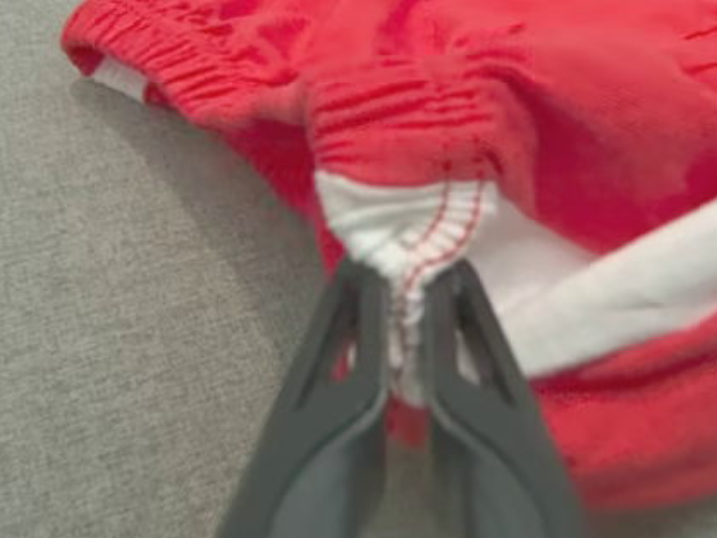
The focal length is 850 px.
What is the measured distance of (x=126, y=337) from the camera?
17.2 cm

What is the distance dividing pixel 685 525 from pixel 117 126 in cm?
16.1

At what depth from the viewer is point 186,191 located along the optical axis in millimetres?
201

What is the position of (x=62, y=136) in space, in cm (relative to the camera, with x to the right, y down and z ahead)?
(-7.5, -3.4, 21.3)

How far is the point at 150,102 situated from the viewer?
0.22 metres

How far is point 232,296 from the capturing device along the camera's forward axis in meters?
0.18

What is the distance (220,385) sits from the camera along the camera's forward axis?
0.17m

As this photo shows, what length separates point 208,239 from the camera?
0.19 m

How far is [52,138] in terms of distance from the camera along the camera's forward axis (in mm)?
212

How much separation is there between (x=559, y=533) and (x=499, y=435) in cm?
1.0

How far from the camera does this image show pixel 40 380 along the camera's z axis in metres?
0.16

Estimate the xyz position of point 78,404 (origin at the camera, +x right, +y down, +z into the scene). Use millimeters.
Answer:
(-53, 26, 161)

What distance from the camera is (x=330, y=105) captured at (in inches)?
4.50

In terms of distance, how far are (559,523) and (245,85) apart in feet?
0.47

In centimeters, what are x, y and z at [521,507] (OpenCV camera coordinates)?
(1.3, 1.9, 6.8)
